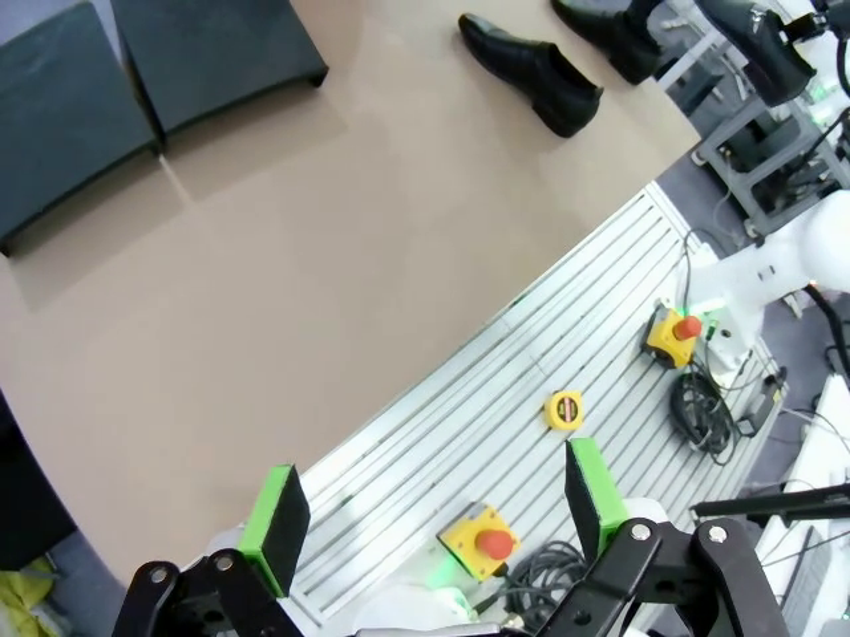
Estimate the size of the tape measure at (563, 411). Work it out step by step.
Real span ~ 5.6 cm
Endpoints: (563, 392), (563, 429)
Apparent span = 429 - 392 = 37 px
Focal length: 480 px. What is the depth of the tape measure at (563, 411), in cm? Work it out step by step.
Distance = focal length * real span / apparent span = 480 * 5.6 / 37 = 72.6 cm
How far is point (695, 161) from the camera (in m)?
2.34
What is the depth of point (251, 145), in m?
0.53
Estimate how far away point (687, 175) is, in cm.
227.8
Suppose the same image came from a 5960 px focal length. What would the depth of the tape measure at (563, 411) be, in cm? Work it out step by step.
Distance = focal length * real span / apparent span = 5960 * 5.6 / 37 = 902.1 cm
